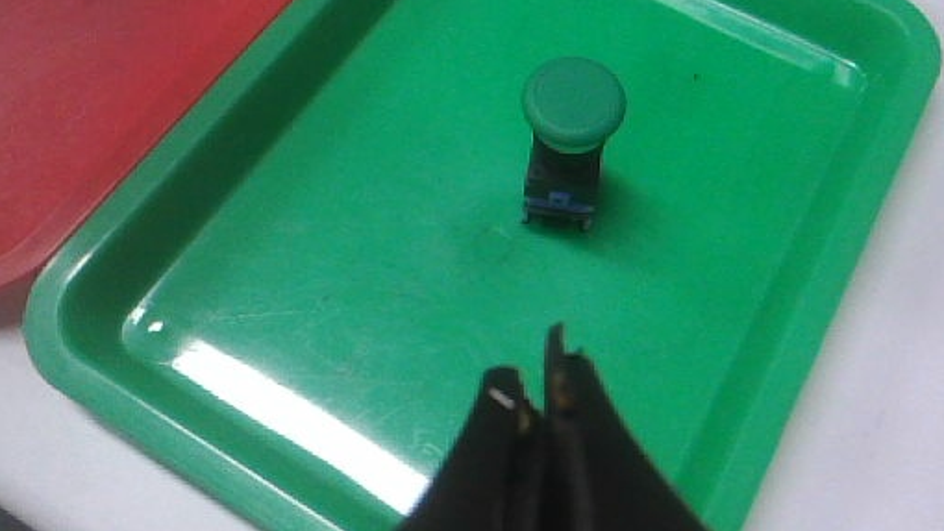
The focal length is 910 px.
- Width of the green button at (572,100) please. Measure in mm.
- 36mm
